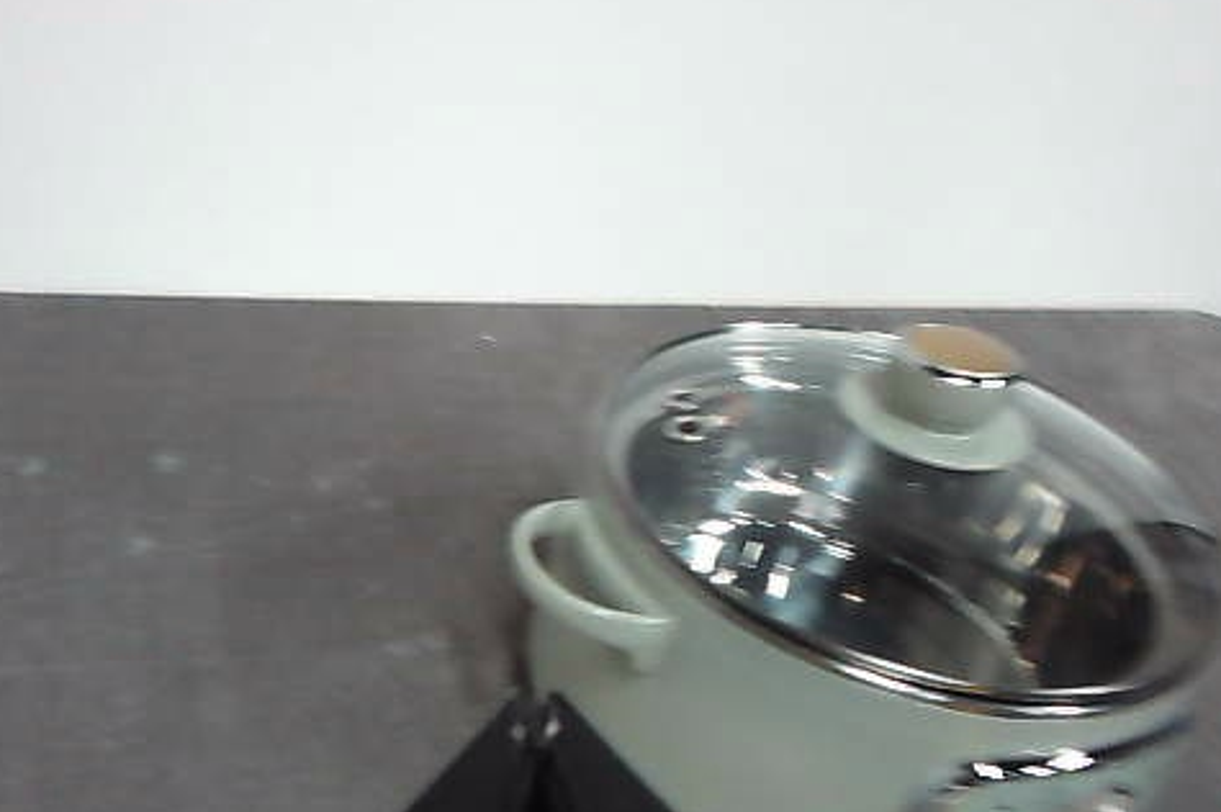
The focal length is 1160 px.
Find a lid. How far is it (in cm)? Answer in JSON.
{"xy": [1034, 515], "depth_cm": 50.8}
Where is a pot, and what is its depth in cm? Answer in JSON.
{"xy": [872, 677], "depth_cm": 35.3}
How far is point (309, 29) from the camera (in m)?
0.713
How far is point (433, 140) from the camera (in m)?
0.780
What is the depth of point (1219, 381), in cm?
97.4
